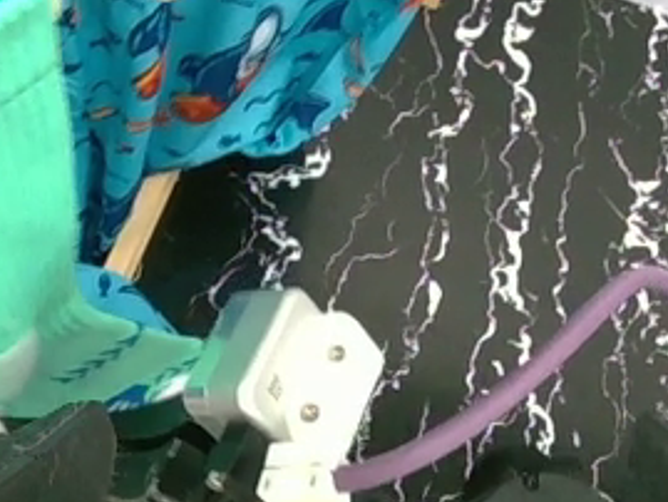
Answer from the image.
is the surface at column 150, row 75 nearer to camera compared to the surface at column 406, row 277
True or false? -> True.
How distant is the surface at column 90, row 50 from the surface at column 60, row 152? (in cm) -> Around 17.3 cm.
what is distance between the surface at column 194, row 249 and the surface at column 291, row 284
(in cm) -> Around 6.6 cm.
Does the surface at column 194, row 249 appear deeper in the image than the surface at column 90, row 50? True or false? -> True.
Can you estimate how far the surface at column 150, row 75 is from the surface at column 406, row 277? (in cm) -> Around 28.8 cm.
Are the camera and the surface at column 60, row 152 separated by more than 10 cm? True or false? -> True.
